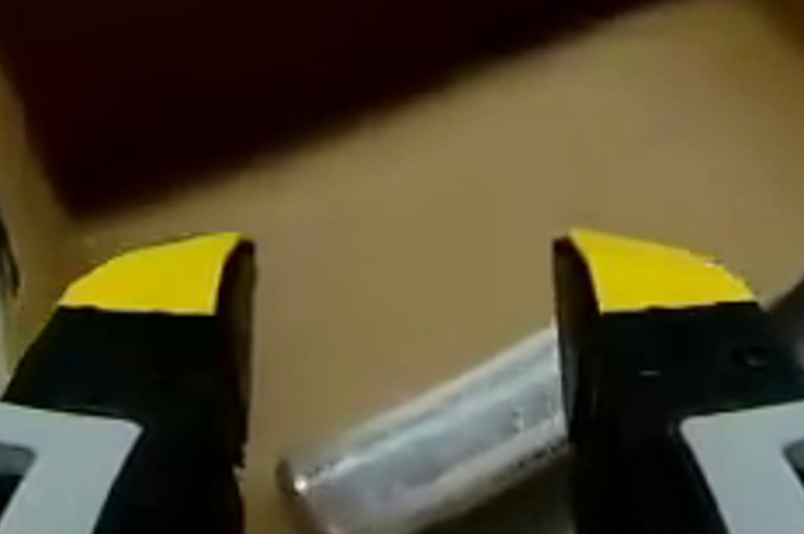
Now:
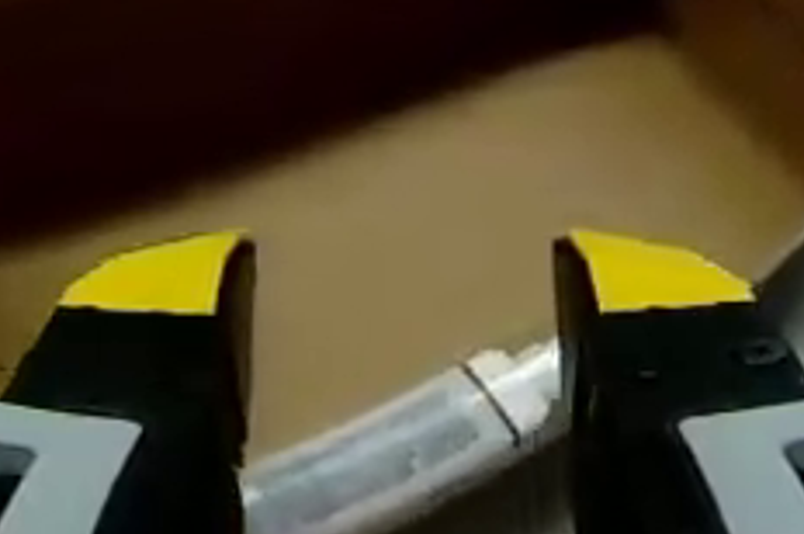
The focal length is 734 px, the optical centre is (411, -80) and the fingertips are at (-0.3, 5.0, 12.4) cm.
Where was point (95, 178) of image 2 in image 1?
[177, 143]
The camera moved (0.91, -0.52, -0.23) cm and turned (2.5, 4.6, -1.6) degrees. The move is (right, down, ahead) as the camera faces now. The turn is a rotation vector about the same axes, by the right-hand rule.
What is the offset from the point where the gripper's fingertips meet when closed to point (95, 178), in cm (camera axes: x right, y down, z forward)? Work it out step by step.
Match in image 1: (177, 143)
Lens distortion: too large to triangulate
Estimated depth: about 22.3 cm
Right of the camera: about -10.8 cm
Down from the camera: about 8.8 cm
Offset = (right, down, depth) - fingertips = (-10.8, 8.8, 22.3) - (-0.3, 5.0, 12.4) = (-10.5, 3.8, 9.9) cm
Between the fingers? no
